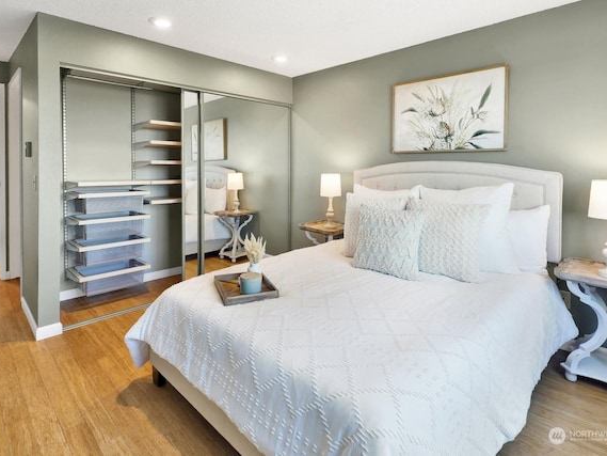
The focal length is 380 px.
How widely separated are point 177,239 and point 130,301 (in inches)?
29.8

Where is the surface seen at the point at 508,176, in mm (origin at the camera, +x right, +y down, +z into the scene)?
(1508, -378, 2889)

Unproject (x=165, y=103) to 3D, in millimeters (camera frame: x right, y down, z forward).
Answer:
(-1384, -1253, 3820)

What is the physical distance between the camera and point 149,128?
383 centimetres

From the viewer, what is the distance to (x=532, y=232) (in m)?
2.61

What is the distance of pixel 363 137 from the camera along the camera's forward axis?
3.98 meters

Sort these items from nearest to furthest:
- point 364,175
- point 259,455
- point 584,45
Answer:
point 259,455, point 584,45, point 364,175

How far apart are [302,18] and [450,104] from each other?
1.41 m

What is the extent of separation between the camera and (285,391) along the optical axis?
135 cm

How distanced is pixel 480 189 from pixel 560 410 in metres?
1.39

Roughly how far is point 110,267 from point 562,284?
12.7 ft

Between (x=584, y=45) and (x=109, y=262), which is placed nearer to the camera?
(x=584, y=45)

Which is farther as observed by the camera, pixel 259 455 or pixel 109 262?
pixel 109 262

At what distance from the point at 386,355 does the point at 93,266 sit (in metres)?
3.16

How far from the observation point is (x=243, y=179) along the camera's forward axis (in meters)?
4.15

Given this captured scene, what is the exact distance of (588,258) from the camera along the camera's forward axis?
272cm

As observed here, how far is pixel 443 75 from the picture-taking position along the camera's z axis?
10.9ft

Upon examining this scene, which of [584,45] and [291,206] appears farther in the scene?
[291,206]

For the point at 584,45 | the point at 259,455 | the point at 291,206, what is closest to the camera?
the point at 259,455

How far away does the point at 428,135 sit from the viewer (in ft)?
11.3

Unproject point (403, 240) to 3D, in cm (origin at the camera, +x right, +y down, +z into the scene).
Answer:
(62, 8, 241)

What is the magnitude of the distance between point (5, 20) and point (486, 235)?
149 inches

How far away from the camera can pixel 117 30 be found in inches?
120
